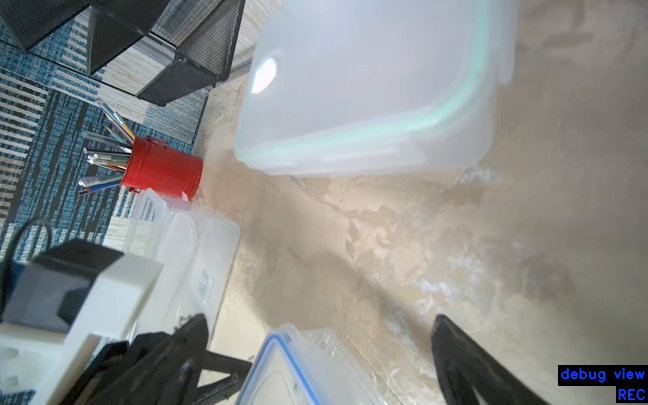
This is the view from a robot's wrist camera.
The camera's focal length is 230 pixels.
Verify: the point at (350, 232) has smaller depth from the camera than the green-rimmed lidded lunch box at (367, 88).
No
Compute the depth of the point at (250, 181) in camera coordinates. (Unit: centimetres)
33.3
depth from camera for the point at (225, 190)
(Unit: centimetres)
38.7
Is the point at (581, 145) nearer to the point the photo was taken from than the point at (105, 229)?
Yes
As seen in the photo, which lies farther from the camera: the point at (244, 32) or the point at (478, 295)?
point at (244, 32)
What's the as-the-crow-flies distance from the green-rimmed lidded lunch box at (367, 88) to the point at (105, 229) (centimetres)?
68.7
